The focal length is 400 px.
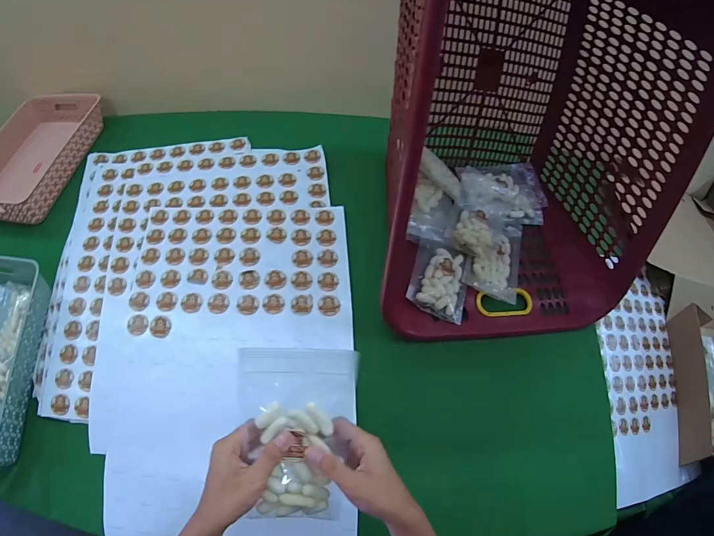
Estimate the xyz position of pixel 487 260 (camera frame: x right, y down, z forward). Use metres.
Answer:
(0.208, -0.013, 0.616)

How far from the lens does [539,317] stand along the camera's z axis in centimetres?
60.1

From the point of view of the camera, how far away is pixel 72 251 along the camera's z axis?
0.53m

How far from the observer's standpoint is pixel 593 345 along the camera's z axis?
1.960 ft

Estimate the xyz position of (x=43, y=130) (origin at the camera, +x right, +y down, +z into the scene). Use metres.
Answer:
(-0.675, -0.321, 0.654)

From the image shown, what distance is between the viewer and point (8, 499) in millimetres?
343

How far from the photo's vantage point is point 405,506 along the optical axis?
300 millimetres

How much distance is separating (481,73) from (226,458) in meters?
0.64

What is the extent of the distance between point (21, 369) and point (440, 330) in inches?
23.66

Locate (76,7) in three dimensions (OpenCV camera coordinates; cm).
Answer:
(-127.2, -131.6, 129.3)

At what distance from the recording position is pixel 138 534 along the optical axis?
357 mm

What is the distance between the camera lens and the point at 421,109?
0.32 meters

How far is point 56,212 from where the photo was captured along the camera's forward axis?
1.863 feet

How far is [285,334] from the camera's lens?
532mm
